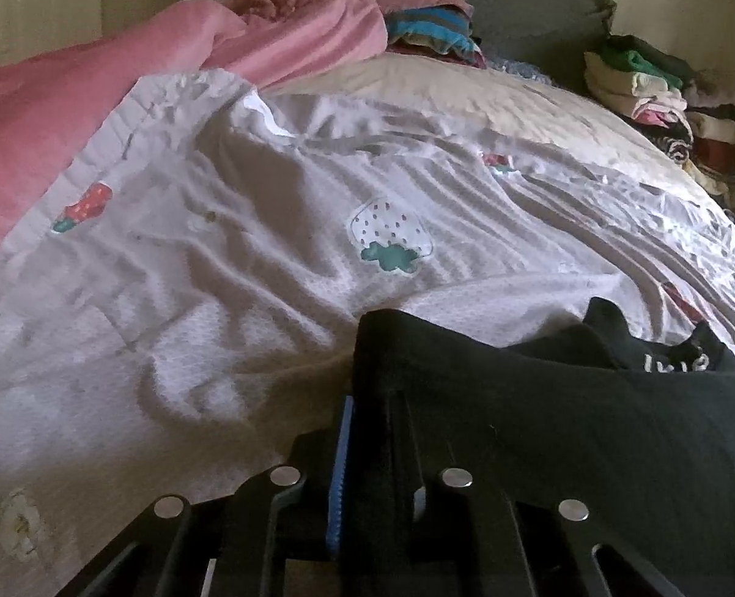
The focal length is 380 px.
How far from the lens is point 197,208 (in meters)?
0.283

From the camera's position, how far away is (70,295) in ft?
0.634

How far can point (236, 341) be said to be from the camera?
0.178 meters

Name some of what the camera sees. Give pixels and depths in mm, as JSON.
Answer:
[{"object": "black garment", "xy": [616, 445], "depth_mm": 136}]

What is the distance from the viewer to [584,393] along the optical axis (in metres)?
0.156

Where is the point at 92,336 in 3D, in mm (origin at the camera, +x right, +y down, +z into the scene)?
(-157, 19, 172)

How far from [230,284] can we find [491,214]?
0.724ft

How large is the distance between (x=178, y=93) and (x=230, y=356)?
0.379m

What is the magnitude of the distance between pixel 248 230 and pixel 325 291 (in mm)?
91

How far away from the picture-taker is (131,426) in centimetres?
13.8

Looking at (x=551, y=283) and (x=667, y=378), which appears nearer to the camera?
(x=667, y=378)

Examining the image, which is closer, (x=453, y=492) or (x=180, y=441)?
(x=453, y=492)

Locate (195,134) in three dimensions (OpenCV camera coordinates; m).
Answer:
(-0.196, -0.190, 0.372)

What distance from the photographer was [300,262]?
0.227m

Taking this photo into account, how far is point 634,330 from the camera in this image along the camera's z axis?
0.229m

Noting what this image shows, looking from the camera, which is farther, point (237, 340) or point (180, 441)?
point (237, 340)

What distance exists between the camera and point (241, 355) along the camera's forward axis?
0.168 m

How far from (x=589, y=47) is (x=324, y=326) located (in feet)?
6.750
